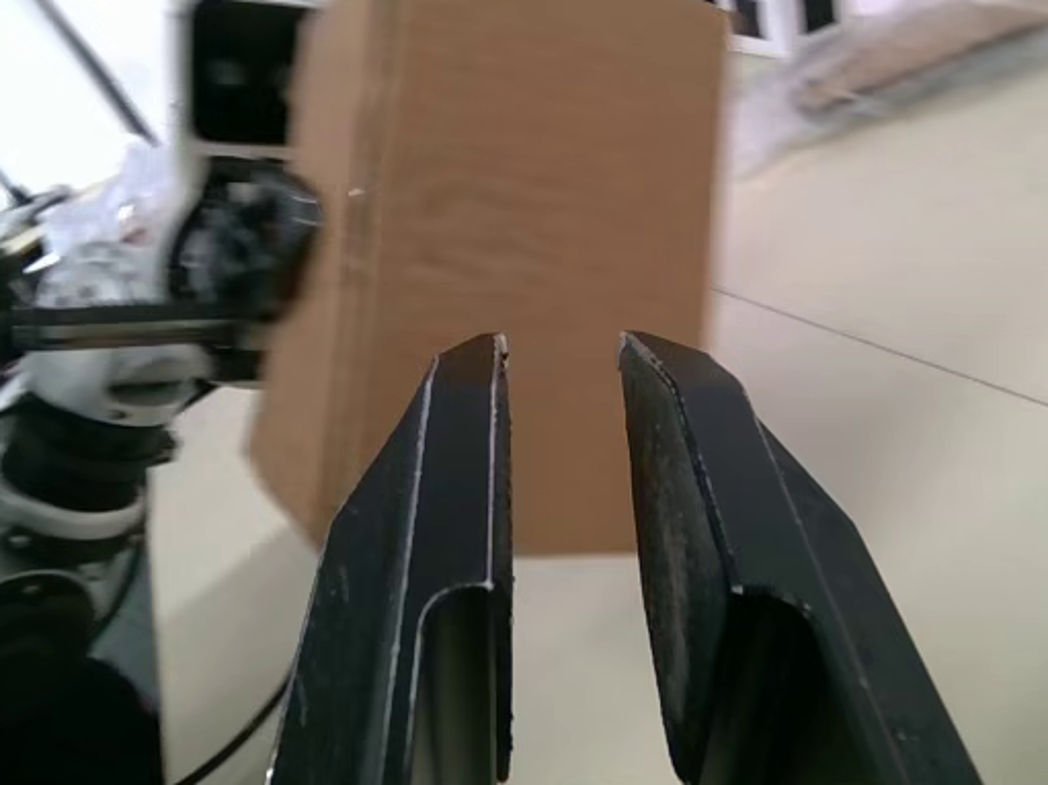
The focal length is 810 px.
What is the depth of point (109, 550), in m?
0.334
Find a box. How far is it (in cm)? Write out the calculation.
Pixel: (534, 210)
Edges: (325, 216), (710, 266)
Apparent span = sqrt((710 - 325)^2 + (266 - 216)^2) = 388 px
Real span ≈ 7.3 cm
Depth = focal length * real span / apparent span = 810 * 7.3 / 388 = 15.2 cm
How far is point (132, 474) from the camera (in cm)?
32.4
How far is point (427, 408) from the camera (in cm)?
7.5
